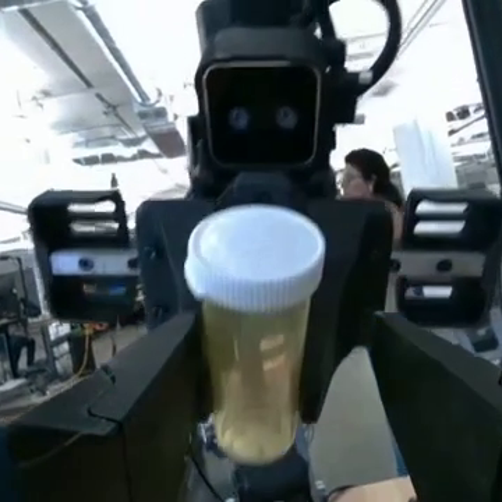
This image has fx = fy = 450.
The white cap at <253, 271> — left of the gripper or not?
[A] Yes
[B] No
[A]
